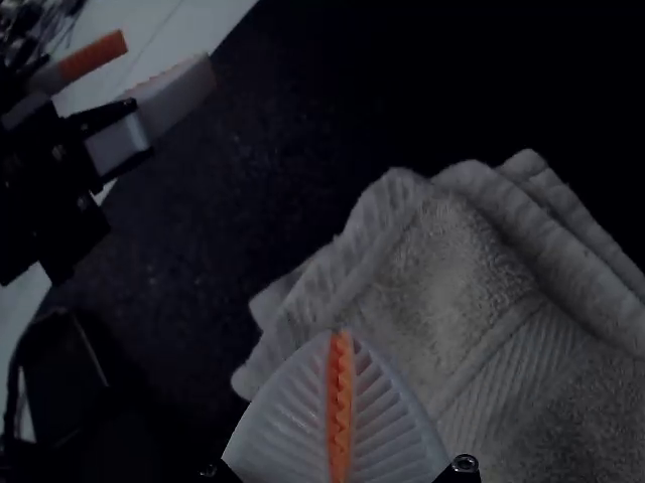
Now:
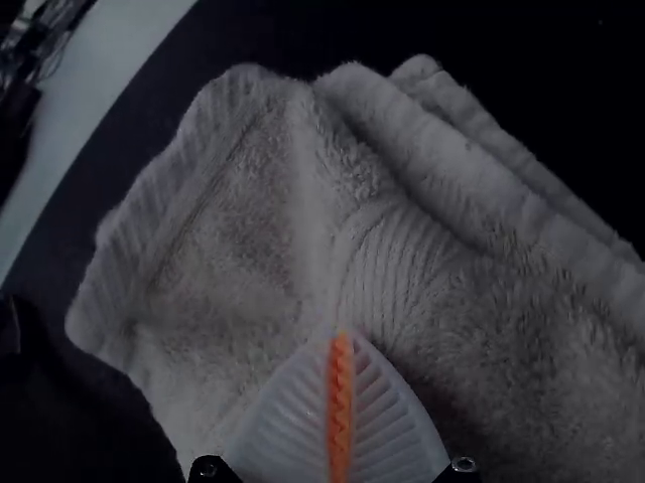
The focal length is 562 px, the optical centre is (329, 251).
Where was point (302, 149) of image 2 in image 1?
[460, 246]
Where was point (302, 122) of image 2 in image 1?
[459, 223]
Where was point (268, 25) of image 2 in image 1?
[341, 56]
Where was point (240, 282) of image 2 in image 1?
[401, 347]
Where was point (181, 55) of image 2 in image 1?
[238, 70]
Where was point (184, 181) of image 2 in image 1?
[353, 267]
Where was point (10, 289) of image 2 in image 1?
[60, 297]
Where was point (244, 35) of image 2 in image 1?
[314, 62]
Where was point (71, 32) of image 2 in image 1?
[74, 15]
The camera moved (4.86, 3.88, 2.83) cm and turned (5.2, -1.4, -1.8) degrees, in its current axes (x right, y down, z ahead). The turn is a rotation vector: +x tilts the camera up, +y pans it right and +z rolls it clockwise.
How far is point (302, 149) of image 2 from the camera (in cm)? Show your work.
In image 1: (460, 246)
Lens distortion: small
Without the rotation = (460, 246) rotated by (-5.2, 1.4, 1.8) degrees = (474, 302)
Parallax in x = 474 - 302 = 172 px
Pixels from centre = 474 - 329 = 145 px
Depth = (focal length × move right - pixels from centre × move ahead) / parallax = (562 × 4.86 - 145 × 2.83) / 172 = (2731.32 - 410.35) / 172 = 2320.97 / 172 = 13.5 cm
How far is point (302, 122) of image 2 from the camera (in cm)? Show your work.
In image 1: (459, 223)
Lens distortion: small
Without the rotation = (459, 223) rotated by (-5.2, 1.4, 1.8) degrees = (474, 278)
Parallax in x = 474 - 302 = 172 px
Pixels from centre = 474 - 329 = 145 px
Depth = (focal length × move right - pixels from centre × move ahead) / parallax = (562 × 4.86 - 145 × 2.83) / 172 = (2731.32 - 410.35) / 172 = 2320.97 / 172 = 13.5 cm
